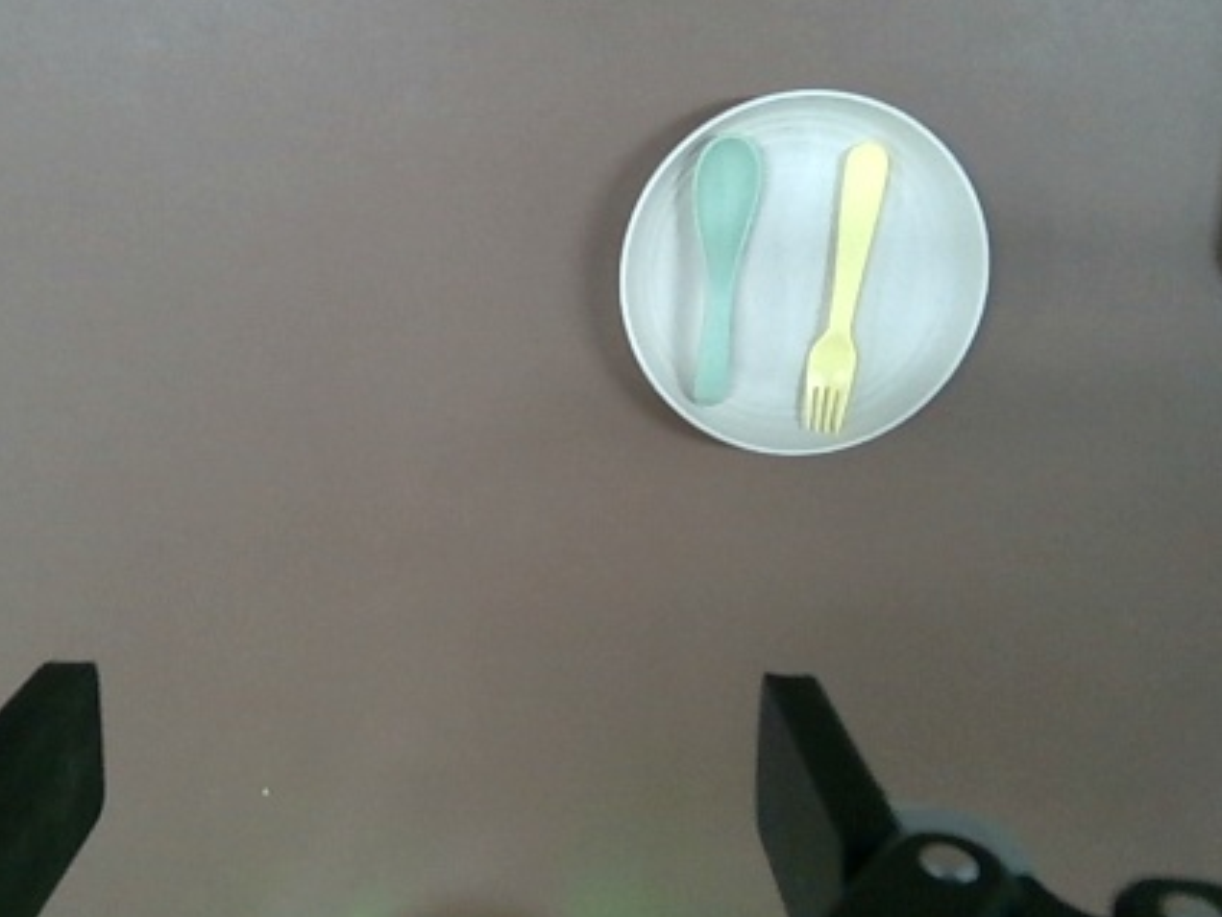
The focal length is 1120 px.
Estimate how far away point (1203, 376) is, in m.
0.636
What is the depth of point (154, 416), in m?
0.638
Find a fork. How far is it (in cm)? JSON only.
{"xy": [837, 284], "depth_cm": 62.0}
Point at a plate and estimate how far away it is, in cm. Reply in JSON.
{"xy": [923, 269], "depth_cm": 62.2}
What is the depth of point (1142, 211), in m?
0.618
